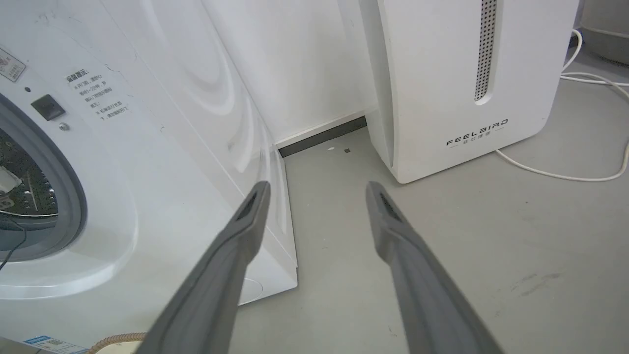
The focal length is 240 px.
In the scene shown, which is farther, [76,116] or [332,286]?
[332,286]

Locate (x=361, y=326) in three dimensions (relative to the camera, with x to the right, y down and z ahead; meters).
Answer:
(0.087, 0.274, 0.434)

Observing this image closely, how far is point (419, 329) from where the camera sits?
0.200 ft

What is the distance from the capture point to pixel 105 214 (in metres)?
0.326

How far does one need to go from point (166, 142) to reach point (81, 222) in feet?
0.685

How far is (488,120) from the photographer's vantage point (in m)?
0.515

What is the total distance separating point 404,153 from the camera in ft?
1.783

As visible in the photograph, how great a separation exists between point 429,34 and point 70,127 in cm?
49.4

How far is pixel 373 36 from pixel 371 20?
0.028m

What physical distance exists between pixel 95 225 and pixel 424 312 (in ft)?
1.442

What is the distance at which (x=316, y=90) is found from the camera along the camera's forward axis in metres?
0.773

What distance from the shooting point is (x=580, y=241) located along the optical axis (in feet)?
1.324

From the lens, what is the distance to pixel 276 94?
2.515ft

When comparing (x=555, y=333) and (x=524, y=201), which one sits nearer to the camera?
(x=555, y=333)

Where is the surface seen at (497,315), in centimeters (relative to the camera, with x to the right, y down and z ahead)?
(29.8, 22.8, 37.9)

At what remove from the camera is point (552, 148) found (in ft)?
1.806

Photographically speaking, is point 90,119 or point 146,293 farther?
point 146,293

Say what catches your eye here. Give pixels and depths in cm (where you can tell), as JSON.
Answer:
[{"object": "white FEELBIRD appliance", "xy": [467, 89], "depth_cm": 45.4}, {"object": "white cable", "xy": [556, 176]}, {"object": "washing machine", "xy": [147, 147], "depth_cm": 25.6}]
